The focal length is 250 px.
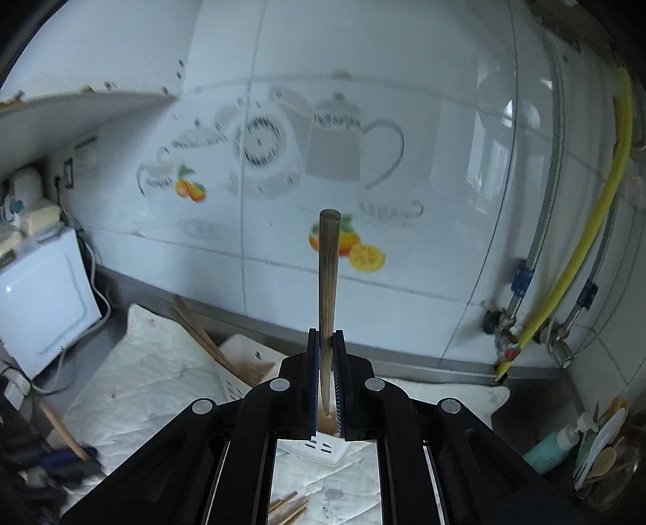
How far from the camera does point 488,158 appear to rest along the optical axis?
216 millimetres

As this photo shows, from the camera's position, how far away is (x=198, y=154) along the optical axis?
0.291 metres

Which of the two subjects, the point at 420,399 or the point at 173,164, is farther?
the point at 420,399

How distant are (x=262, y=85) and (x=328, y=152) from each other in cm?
12.7

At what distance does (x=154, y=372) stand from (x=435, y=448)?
49.1 cm

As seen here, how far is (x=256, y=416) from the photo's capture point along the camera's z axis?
63mm

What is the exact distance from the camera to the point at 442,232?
10.65 inches

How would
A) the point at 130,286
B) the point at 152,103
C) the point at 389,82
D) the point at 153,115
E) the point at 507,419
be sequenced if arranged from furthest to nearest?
the point at 130,286
the point at 507,419
the point at 153,115
the point at 152,103
the point at 389,82

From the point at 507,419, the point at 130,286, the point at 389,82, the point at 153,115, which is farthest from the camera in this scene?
the point at 130,286

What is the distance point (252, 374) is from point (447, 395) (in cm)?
30.7

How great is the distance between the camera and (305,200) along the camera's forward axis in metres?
0.293

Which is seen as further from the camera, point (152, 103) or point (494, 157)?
point (152, 103)

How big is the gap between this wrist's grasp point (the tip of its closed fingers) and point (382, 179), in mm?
207

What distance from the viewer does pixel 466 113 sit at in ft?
0.659

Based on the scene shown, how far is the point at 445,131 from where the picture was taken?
0.714 feet

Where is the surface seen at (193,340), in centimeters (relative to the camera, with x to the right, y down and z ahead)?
(-24.2, 12.4, 41.1)

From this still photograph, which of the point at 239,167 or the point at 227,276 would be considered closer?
the point at 239,167

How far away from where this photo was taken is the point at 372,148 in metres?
0.248

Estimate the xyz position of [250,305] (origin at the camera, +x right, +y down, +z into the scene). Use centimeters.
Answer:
(-11.5, 5.0, 38.8)

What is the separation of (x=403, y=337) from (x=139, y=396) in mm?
466

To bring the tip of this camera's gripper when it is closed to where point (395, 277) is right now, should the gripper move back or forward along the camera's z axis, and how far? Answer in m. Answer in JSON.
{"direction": "forward", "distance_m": 0.181}

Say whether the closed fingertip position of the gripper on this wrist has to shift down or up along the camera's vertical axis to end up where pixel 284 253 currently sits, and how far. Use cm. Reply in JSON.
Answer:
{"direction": "up", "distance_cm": 6.5}

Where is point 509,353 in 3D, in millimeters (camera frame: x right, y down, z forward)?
(236, 100, 236)

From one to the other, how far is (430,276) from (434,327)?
0.083 metres

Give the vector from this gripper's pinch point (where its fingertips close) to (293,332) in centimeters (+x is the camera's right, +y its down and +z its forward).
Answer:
(-4.7, 5.5, 25.4)

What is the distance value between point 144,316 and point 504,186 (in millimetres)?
659

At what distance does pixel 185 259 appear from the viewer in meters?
0.380
